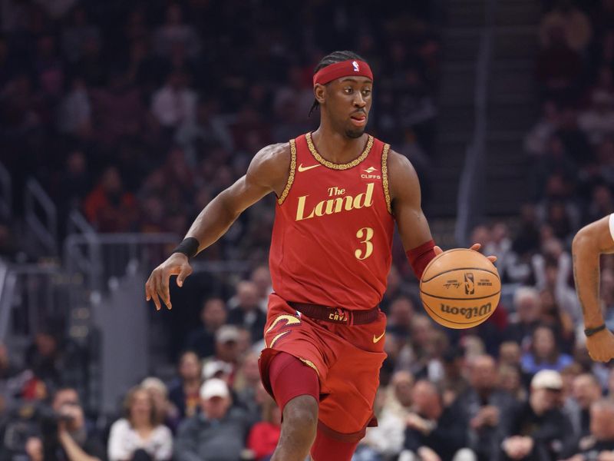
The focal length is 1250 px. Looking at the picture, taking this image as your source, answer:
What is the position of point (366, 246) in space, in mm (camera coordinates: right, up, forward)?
(350, -93, 7359)

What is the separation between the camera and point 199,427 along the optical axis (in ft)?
40.0

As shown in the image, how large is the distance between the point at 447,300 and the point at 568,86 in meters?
12.4

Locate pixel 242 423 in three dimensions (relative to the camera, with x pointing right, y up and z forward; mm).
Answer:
(-621, -1870, 12117)

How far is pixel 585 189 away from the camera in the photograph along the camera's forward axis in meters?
16.8

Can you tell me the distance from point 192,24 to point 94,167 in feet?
10.6

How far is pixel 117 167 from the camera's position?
1812 cm

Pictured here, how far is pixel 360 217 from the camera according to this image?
7316 millimetres

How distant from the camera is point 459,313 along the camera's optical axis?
7.11 meters

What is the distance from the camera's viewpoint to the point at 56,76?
64.0ft

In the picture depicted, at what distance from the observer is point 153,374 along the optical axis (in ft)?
48.5

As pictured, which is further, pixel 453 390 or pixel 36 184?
pixel 36 184

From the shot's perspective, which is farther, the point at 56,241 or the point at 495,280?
the point at 56,241

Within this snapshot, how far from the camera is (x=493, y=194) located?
18547 millimetres

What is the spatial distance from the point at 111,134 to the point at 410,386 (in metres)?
8.04

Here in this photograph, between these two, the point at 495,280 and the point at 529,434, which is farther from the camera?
the point at 529,434

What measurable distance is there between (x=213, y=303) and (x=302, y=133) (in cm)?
456

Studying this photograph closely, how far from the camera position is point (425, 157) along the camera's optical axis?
18.4 metres

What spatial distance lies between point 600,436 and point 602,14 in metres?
9.93

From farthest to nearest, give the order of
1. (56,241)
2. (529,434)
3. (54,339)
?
1. (56,241)
2. (54,339)
3. (529,434)

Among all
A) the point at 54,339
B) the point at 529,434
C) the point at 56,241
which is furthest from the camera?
the point at 56,241

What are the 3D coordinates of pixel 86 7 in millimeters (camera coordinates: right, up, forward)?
(-3609, 3647, 20453)

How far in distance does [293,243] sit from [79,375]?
807 centimetres
